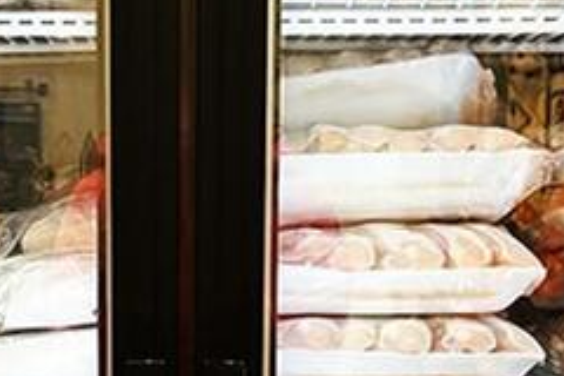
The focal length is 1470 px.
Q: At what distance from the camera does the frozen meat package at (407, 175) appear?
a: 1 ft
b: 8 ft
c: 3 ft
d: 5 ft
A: d
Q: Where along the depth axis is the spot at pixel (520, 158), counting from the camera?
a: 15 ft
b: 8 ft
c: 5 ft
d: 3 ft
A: c
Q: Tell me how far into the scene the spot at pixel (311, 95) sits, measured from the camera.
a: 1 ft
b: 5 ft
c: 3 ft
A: b
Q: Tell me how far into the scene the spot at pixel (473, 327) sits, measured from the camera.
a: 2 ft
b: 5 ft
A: b
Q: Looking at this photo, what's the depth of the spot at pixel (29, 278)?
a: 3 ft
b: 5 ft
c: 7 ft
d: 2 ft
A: b
